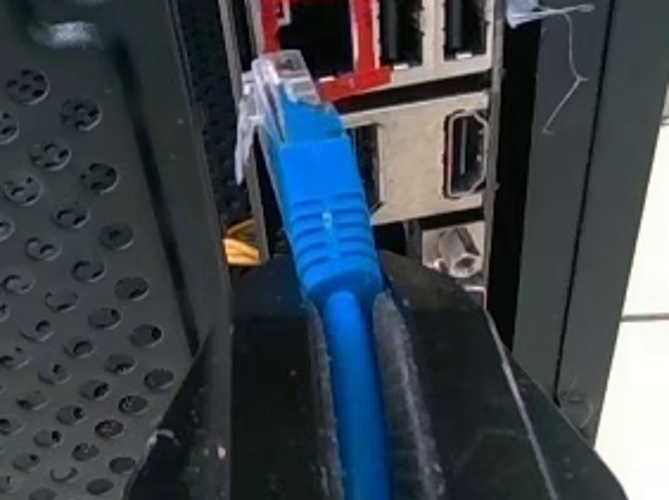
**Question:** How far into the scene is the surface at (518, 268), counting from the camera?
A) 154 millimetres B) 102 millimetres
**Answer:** A

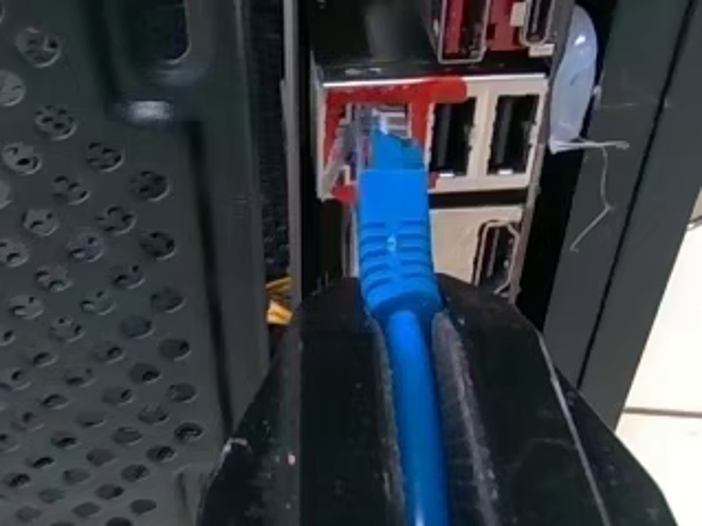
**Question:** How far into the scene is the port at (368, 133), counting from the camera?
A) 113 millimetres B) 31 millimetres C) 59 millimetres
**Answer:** A

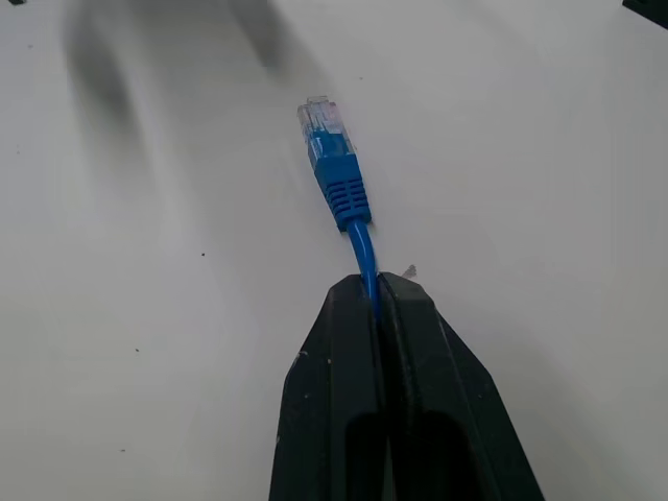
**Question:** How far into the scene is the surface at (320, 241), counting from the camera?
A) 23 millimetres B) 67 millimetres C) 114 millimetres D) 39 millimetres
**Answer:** C

